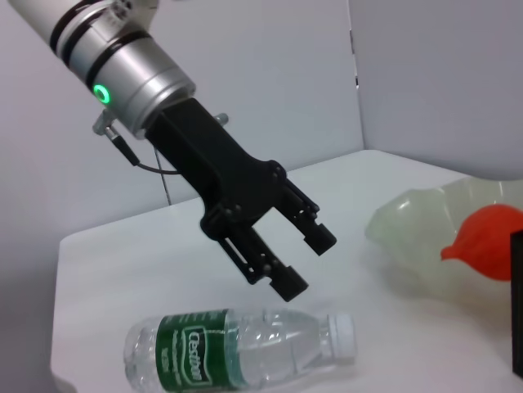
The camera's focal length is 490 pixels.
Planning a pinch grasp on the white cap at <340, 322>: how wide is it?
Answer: Around 1.9 cm.
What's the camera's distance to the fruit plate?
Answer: Around 55.1 cm.
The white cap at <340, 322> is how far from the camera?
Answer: Around 40.0 cm.
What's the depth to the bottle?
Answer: Around 35.9 cm.
